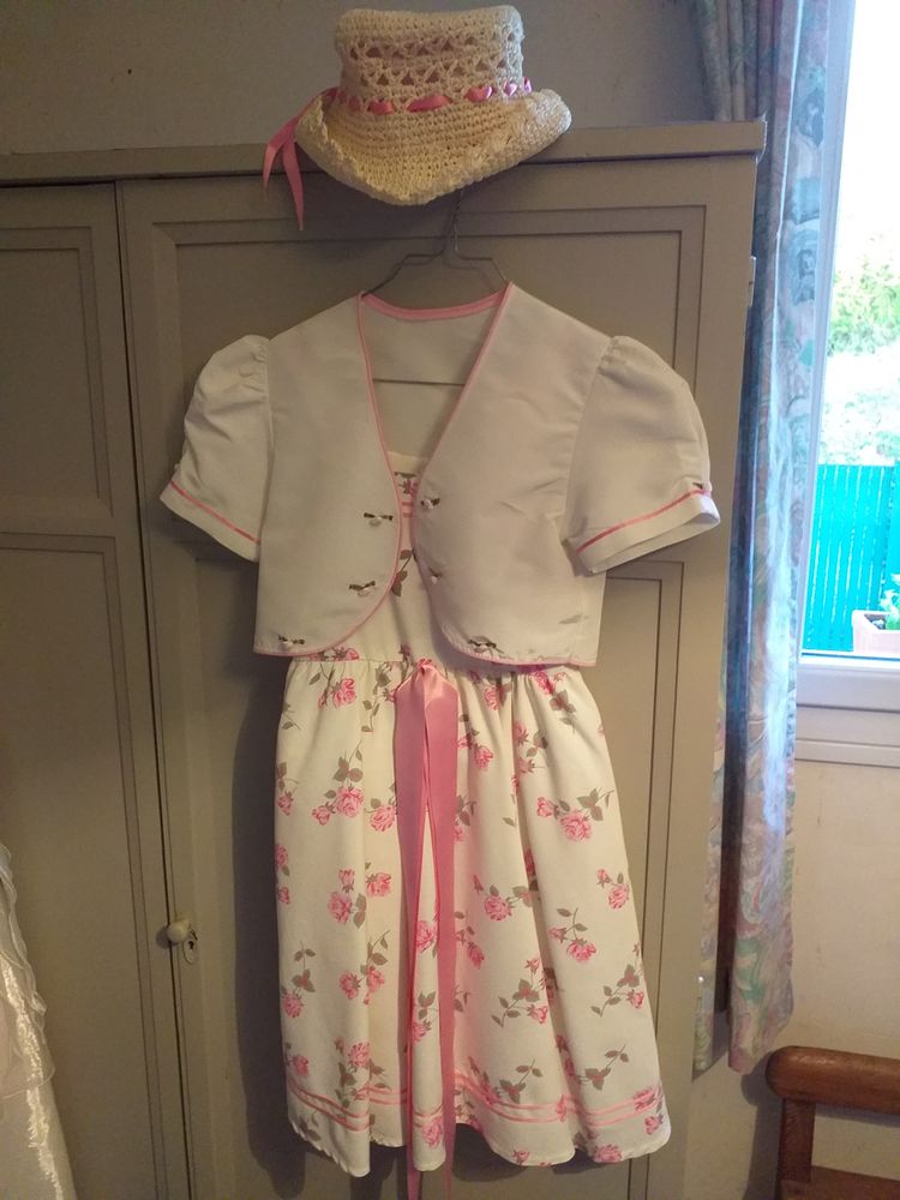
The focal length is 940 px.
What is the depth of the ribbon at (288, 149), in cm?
94.0
